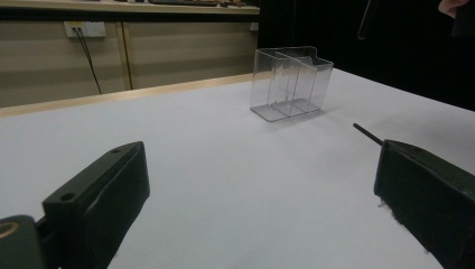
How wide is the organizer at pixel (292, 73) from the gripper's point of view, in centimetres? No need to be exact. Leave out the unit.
13
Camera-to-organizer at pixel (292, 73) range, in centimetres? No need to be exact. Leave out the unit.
36
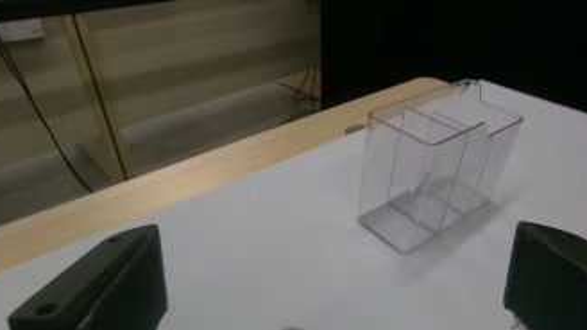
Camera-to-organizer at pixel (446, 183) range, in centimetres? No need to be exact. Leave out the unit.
29
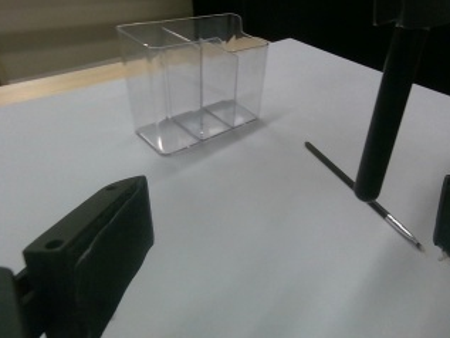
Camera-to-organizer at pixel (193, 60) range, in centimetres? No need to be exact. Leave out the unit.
25
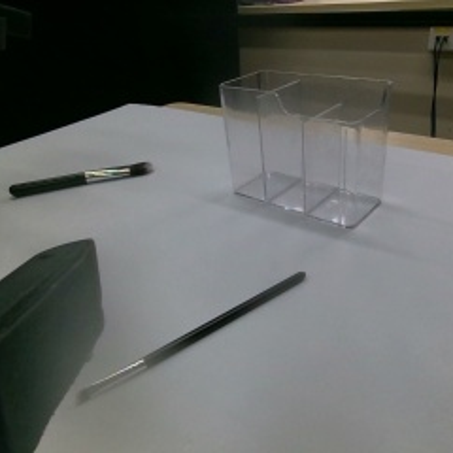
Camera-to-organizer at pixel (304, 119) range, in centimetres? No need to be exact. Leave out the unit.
30
